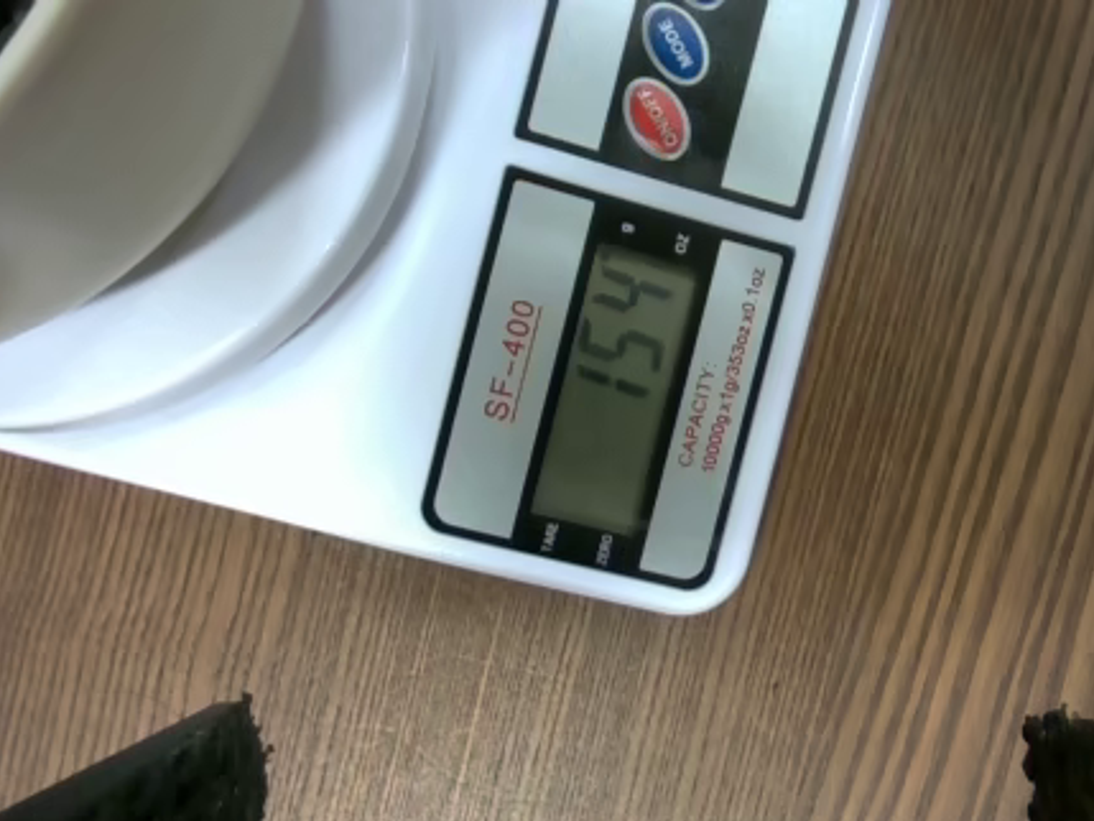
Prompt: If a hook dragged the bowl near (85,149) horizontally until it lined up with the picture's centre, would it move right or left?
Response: right

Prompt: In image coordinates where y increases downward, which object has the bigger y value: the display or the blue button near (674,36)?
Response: the display

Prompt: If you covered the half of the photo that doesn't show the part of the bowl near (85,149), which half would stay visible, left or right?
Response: left

